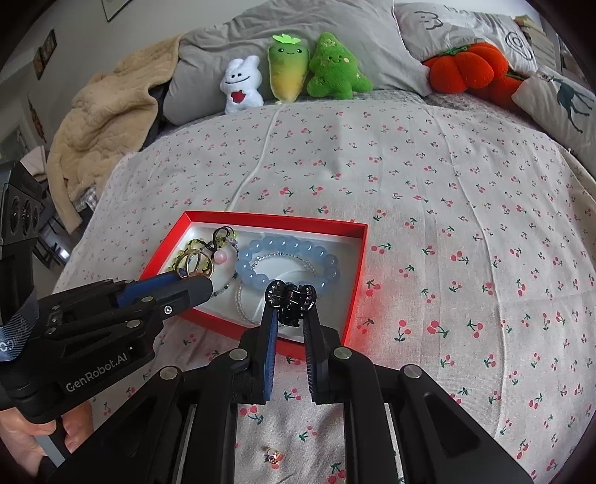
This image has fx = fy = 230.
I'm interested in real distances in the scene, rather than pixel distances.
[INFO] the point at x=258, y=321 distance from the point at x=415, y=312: 119 millimetres
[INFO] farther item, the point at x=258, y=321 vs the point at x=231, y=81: The point at x=231, y=81
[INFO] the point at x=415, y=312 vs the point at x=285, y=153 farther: The point at x=285, y=153
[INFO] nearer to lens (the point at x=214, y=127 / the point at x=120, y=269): The point at x=120, y=269
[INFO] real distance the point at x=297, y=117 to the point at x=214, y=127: 186 millimetres
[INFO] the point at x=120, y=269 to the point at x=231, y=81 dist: 544 millimetres
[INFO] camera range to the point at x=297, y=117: 361 millimetres
